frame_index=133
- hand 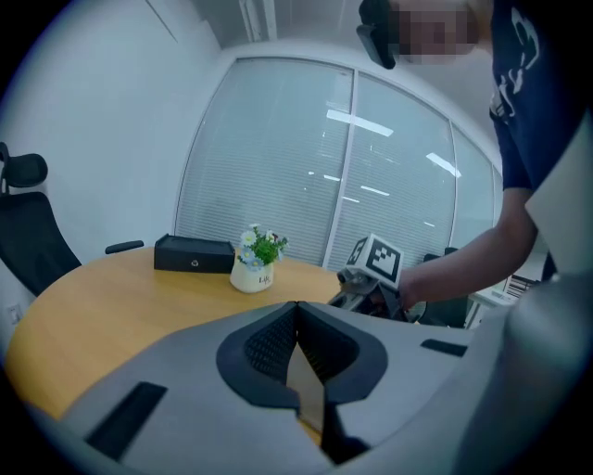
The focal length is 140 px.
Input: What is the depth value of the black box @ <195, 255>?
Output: approximately 358 millimetres
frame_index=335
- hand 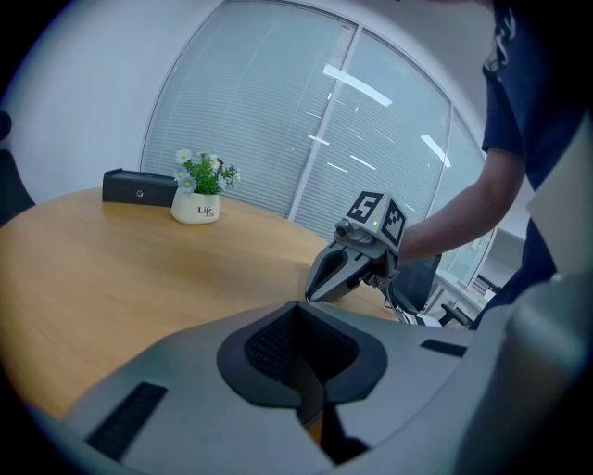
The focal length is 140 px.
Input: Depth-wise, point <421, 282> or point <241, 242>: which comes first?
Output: point <241, 242>
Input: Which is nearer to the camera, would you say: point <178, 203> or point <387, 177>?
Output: point <178, 203>
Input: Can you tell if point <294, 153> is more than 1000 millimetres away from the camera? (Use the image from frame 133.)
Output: no
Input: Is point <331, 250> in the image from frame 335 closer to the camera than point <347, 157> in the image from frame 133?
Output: yes
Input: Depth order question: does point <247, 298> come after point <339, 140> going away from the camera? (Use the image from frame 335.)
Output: no
